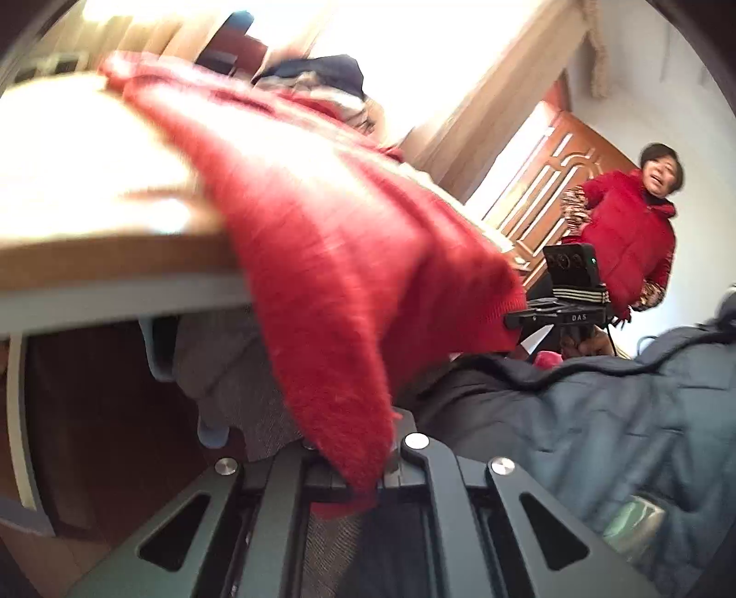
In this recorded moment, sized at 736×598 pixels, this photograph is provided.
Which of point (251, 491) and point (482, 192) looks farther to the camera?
point (482, 192)

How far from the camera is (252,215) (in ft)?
0.213

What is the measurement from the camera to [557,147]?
1.543m

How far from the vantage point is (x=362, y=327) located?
65mm

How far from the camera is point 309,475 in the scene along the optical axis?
0.223ft

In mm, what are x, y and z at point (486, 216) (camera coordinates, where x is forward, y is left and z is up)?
(2025, -991, 778)

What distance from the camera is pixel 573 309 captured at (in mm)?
265

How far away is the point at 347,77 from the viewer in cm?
53.5

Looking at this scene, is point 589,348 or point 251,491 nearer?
point 251,491

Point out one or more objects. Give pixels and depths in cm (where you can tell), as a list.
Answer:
- red knit garment (321, 239)
- wooden door (552, 183): 164.2 cm
- red jacket (630, 239)

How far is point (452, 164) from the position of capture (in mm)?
1042

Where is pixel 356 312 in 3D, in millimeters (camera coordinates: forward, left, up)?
(65, 1, 0)

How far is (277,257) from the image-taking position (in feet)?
0.212

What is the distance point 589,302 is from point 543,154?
2156 mm

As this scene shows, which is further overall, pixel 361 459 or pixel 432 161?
pixel 432 161

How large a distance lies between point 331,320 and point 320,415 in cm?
2.4

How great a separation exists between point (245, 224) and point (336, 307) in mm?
31

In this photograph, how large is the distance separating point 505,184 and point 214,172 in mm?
2356
